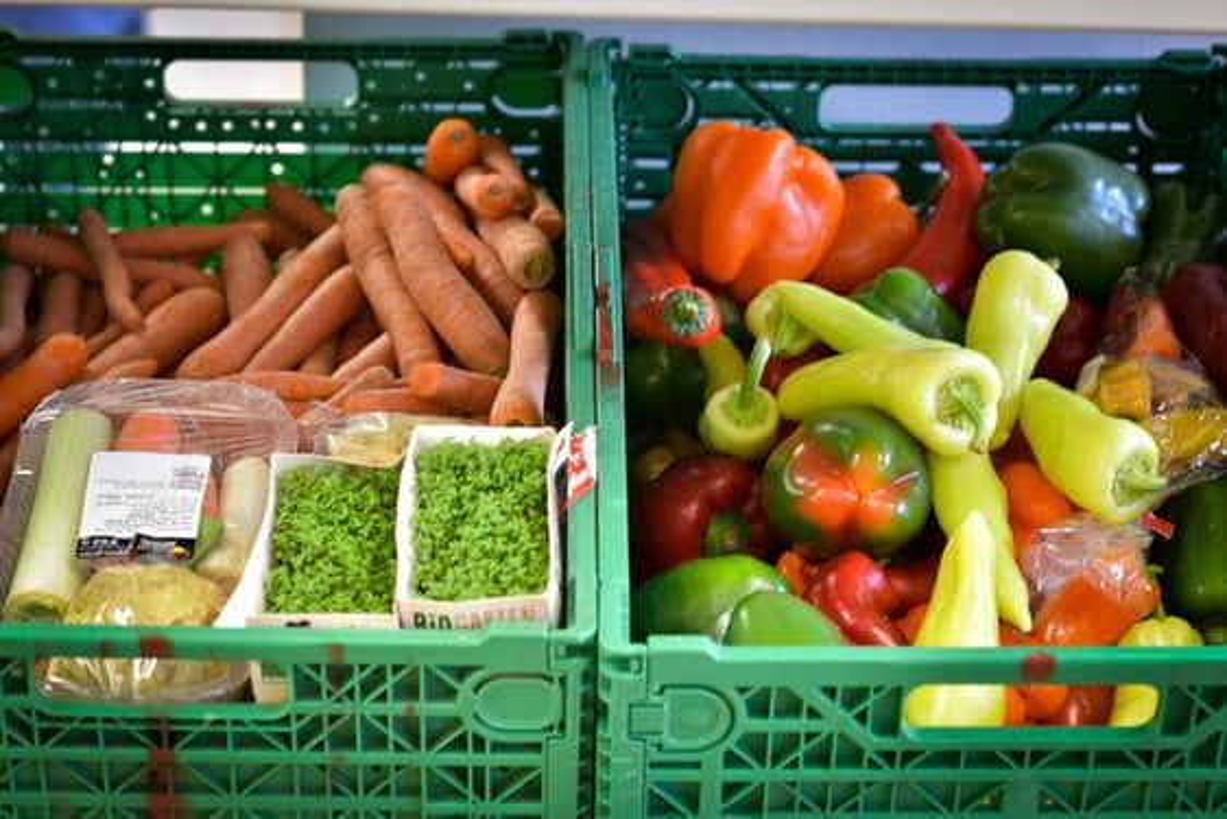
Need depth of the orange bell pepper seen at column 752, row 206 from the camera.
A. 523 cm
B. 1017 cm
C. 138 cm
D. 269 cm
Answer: C
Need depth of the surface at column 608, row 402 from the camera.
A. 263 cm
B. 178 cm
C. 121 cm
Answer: C
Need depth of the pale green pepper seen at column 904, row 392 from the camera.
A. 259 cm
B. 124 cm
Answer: B
